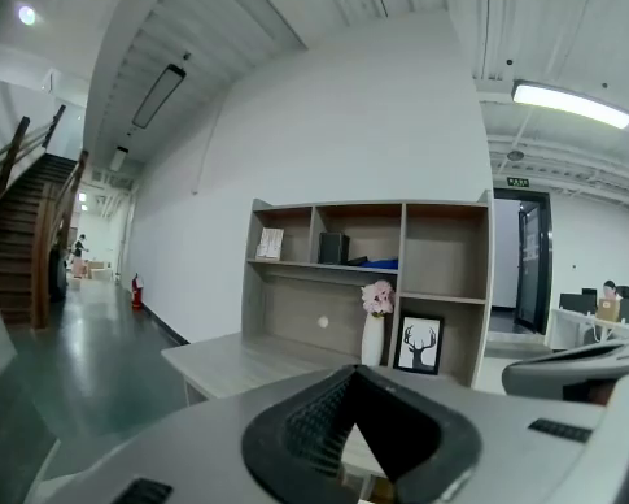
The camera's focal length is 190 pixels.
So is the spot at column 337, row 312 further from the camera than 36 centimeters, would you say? yes
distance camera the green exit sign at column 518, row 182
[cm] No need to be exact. 170
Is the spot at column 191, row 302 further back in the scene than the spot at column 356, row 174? yes
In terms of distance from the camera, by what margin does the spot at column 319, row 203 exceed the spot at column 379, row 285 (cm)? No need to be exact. 10
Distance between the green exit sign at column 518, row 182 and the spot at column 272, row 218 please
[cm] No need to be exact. 304
